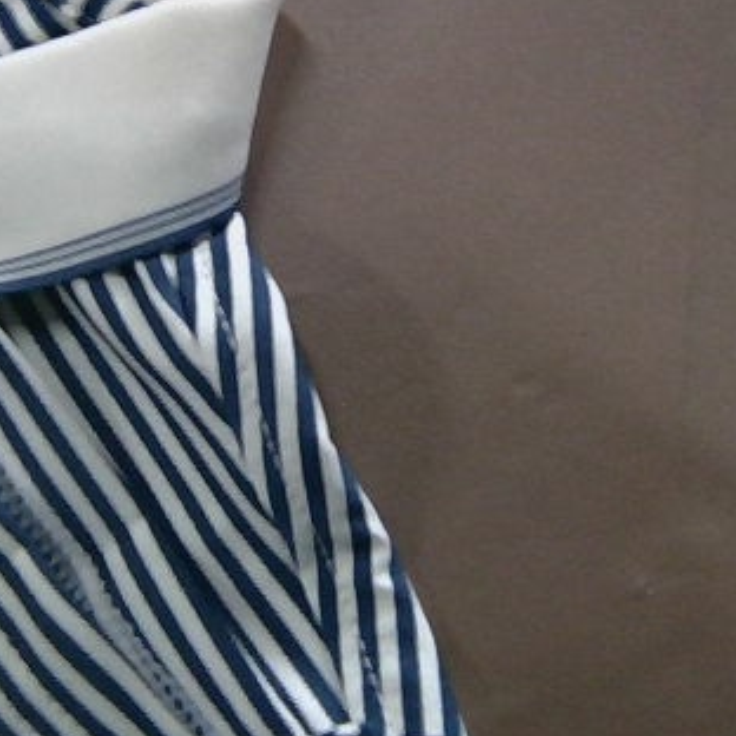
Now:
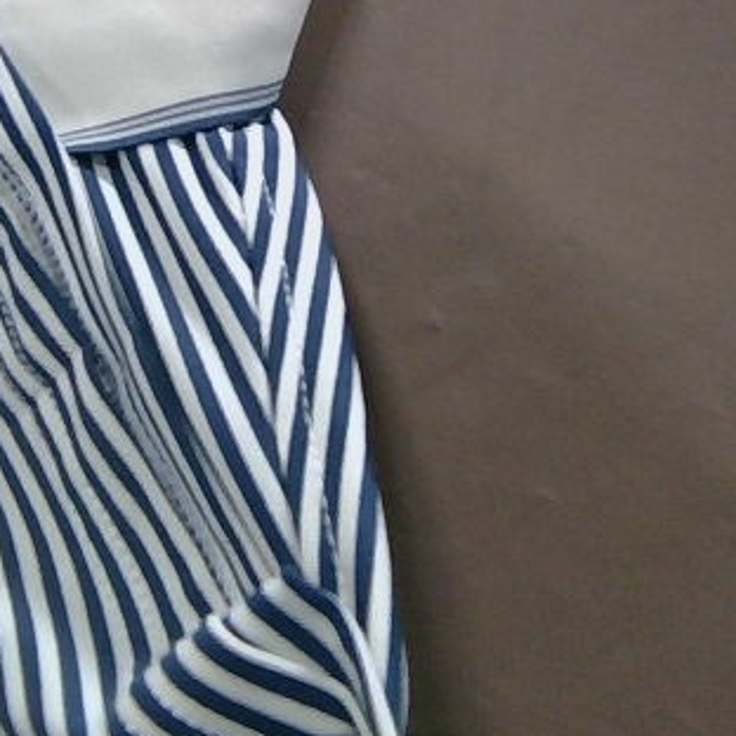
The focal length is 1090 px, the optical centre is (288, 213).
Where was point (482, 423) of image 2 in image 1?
[702, 718]
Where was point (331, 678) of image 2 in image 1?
out of view
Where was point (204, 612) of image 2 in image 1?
out of view
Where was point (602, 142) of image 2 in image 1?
out of view
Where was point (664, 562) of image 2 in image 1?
out of view
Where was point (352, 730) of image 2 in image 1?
out of view
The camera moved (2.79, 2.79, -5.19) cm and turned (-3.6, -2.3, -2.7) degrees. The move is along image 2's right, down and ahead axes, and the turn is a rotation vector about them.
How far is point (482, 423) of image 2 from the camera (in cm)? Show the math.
Same point in image 1: (702, 718)
Lens distortion: small
Without the rotation = (702, 718) rotated by (3.6, 2.3, 2.7) degrees = (718, 664)
Shift in y = 664 - 423 = 241 px
Pixels from centre = 664 - 213 = 451 px
Depth = (focal length * move down - pixels from centre * move ahead) / shift = (1090 * 2.79 - 451 * (-5.19)) / 241 = (3041.1 - (-2340.69)) / 241 = 5381.79 / 241 = 22.3 cm
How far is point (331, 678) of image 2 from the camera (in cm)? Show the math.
Same point in image 1: out of view, so can't triangulate
Depth by eye ≈ 18.7 cm
